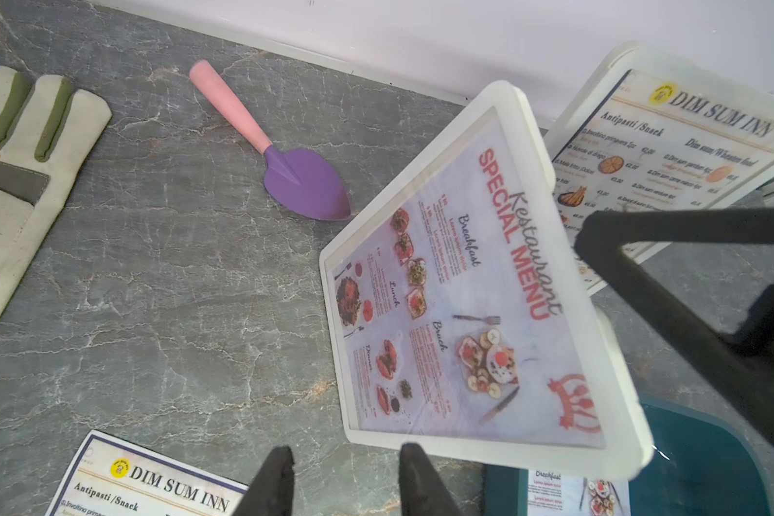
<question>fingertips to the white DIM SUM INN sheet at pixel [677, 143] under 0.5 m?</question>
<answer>yes</answer>
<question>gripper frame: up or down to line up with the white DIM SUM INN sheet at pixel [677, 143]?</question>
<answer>up</answer>
